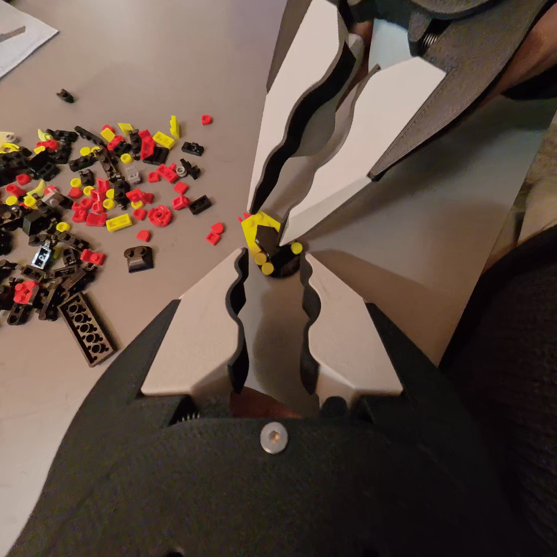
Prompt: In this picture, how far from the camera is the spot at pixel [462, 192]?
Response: It's roughly 175 millimetres from the lens.

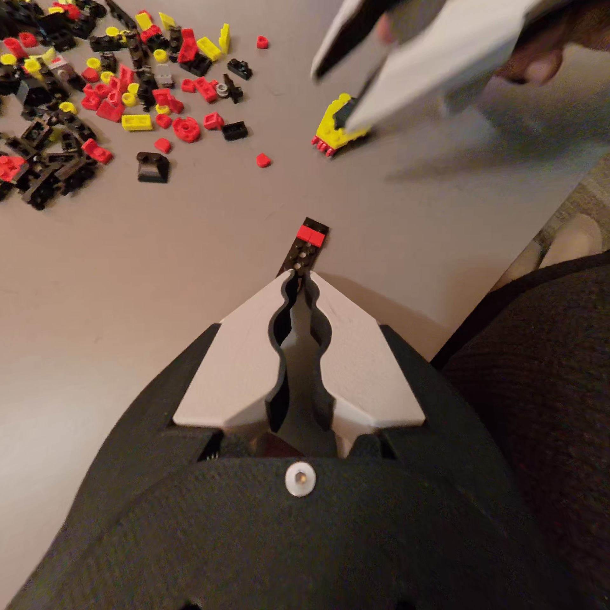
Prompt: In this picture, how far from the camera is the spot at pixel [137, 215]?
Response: It's roughly 152 millimetres from the lens.

